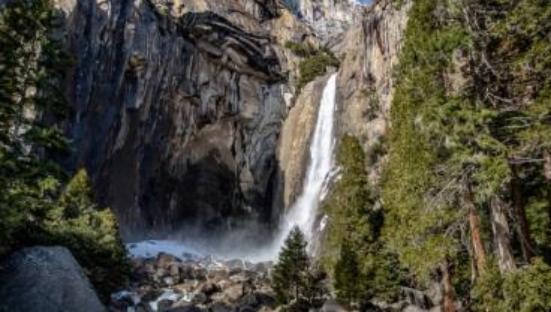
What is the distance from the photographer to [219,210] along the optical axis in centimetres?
5103

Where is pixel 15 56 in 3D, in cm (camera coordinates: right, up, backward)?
(-1094, 416, -2007)

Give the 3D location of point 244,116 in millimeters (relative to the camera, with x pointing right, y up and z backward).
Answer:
(-3538, 4663, -54243)

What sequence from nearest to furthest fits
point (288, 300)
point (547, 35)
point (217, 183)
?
point (547, 35), point (288, 300), point (217, 183)

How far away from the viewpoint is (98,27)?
43.2m

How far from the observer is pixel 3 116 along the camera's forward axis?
1853cm

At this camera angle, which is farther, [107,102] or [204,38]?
[204,38]

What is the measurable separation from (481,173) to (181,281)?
955 inches

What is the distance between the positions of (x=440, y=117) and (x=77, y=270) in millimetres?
12517

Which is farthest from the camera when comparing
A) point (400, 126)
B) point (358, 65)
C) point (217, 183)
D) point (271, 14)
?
point (271, 14)

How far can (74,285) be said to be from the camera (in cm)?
1378

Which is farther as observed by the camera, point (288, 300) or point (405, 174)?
point (288, 300)

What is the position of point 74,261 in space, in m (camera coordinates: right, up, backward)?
(-6.54, -3.49, -14.92)

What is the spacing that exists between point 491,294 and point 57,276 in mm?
12563

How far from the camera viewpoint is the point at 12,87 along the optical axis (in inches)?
755

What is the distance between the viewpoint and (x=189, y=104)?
51115mm

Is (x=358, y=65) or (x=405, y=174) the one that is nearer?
(x=405, y=174)

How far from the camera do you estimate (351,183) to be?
2156 centimetres

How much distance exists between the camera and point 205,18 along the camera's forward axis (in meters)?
56.0

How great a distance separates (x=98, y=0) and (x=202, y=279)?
28.6 m

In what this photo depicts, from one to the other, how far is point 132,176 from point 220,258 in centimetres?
1228

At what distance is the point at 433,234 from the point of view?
1446 centimetres

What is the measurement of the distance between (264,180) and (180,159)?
9544 millimetres
